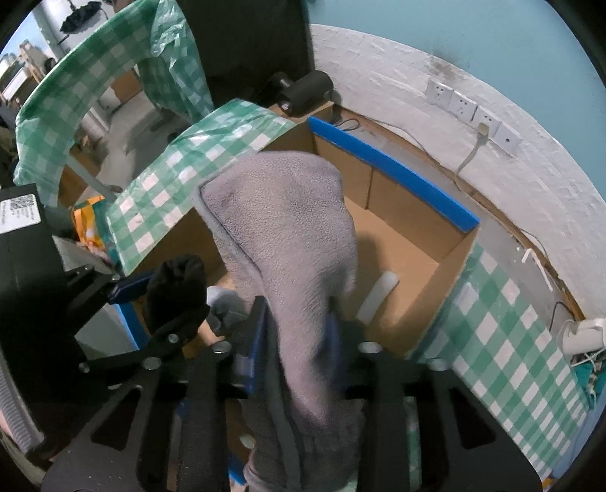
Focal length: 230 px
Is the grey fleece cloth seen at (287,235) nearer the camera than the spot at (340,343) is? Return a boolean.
false
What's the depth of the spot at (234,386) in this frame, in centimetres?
about 6 cm
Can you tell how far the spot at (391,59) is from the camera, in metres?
about 0.53 m
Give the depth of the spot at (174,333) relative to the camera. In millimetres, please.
about 128 mm
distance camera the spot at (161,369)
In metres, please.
about 0.06 m
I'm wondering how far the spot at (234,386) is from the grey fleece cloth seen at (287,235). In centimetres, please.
about 7 cm
